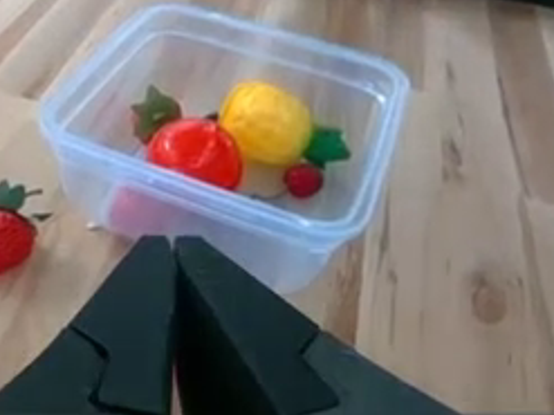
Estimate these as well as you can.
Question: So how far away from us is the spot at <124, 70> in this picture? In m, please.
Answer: 0.428 m

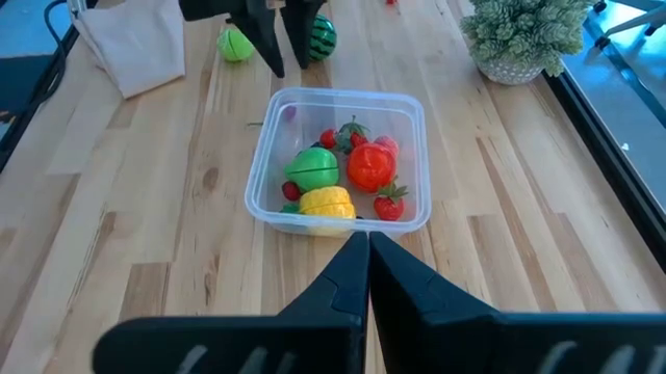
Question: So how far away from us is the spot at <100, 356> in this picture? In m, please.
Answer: 0.037 m

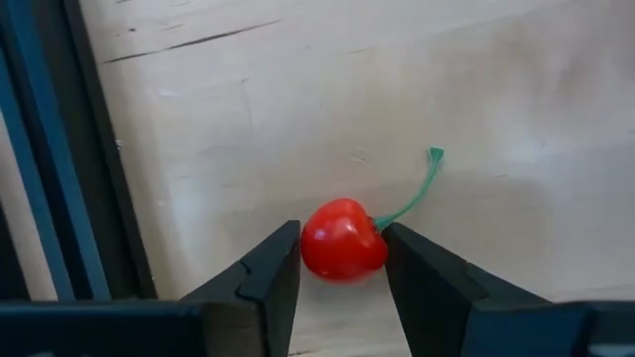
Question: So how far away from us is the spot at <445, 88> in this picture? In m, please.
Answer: 0.101 m

